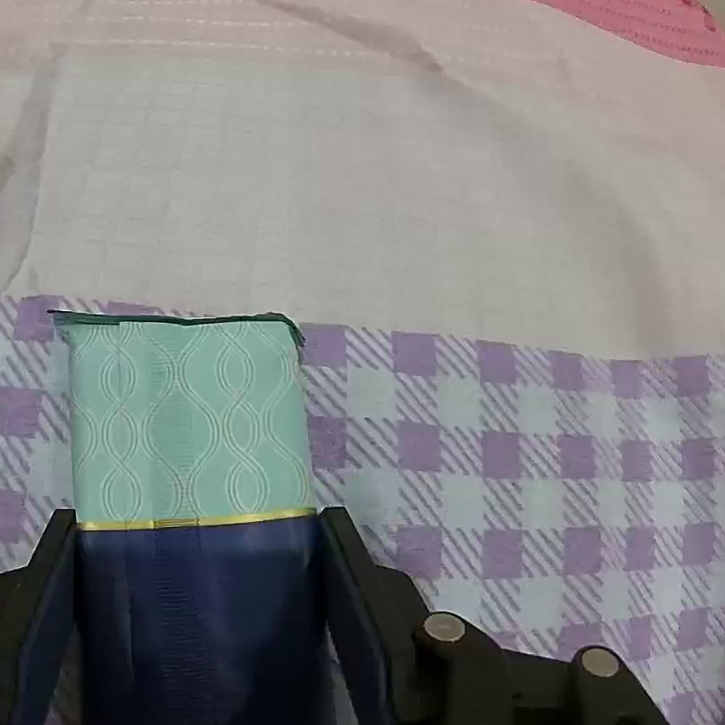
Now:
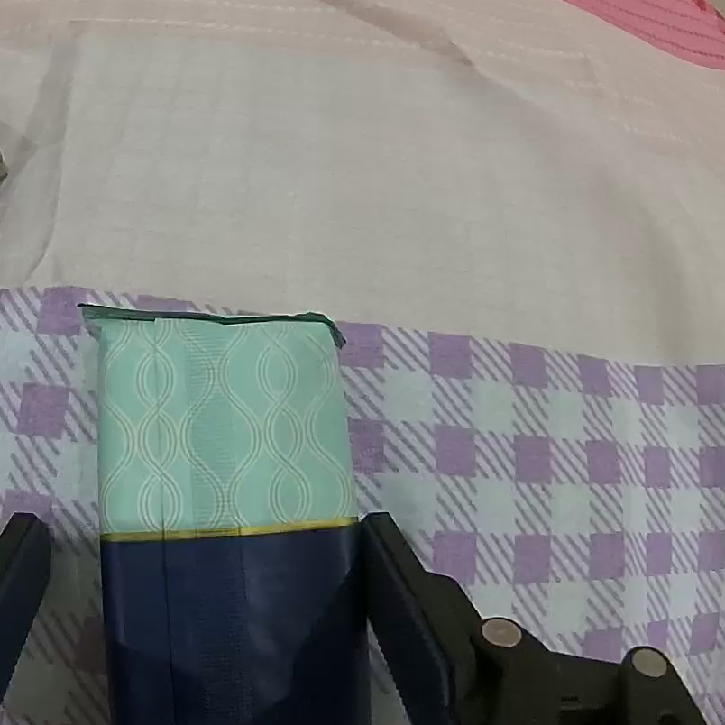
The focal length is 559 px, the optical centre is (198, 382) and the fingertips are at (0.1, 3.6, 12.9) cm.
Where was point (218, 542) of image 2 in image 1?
[177, 533]
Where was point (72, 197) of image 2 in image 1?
[48, 212]
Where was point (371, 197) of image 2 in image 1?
[338, 203]
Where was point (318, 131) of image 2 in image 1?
[287, 141]
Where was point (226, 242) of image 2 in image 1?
[194, 250]
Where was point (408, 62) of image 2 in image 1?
[379, 71]
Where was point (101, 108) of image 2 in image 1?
[78, 127]
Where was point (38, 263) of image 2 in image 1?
[15, 274]
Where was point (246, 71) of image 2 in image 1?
[218, 86]
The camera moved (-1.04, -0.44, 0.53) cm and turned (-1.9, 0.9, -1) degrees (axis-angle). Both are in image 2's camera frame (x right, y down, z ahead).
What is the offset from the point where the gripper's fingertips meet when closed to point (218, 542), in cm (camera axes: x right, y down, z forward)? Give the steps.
Match in image 1: (177, 533)
Lens distortion: small
With the camera's turn undone = (177, 533) rotated by (1.9, -0.9, 1) degrees = (166, 513)
Shift in x = 166 - 218 = -52 px
Pixels from centre = 166 - 198 = -32 px
Depth = (focal length * move right - pixels from centre * move ahead) / shift = (559 * (-1.04) - (-32) * 0.53) / (-52) = (-581.36 - (-16.96)) / (-52) = -564.4 / (-52) = 10.9 cm
Right of the camera = (x - centre x) * depth / focal length = (218 - 198) * 10.9 / 559 = 0.4 cm
Down from the camera = (y - centre y) * depth / focal length = (542 - 382) * 10.9 / 559 = 3.1 cm
Offset = (right, down, depth) - fingertips = (0.4, 3.1, 10.9) - (0.1, 3.6, 12.9) = (0.3, -0.5, -2.0) cm
Between the fingers? maybe
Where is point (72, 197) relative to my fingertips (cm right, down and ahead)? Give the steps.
Match in image 1: (48, 212)
Lens distortion: small
With the camera's turn undone = (48, 212) rotated by (1.9, -0.9, 1) degrees = (40, 188)
Shift in x = 40 - 72 = -32 px
Pixels from centre = 40 - 198 = -158 px
Depth = (focal length * move right - pixels from centre * move ahead) / shift = (559 * (-1.04) - (-158) * 0.53) / (-32) = (-581.36 - (-83.74)) / (-32) = -497.62 / (-32) = 15.6 cm
Right of the camera ~ -3.7 cm
Down from the camera ~ -5.4 cm
Offset = (right, down, depth) - fingertips = (-3.7, -5.4, 15.6) - (0.1, 3.6, 12.9) = (-3.8, -9.0, 2.7) cm
Between the fingers? no
